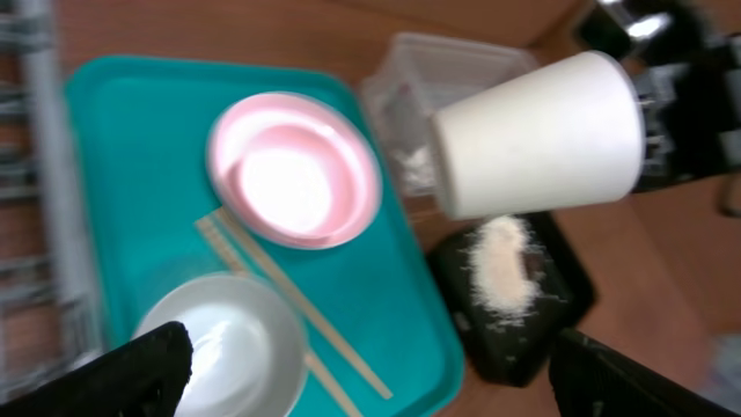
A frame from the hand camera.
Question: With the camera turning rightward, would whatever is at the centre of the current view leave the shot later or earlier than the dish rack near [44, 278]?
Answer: later

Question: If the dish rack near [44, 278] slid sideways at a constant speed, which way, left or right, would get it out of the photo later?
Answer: right

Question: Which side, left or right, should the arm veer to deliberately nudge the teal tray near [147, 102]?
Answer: left

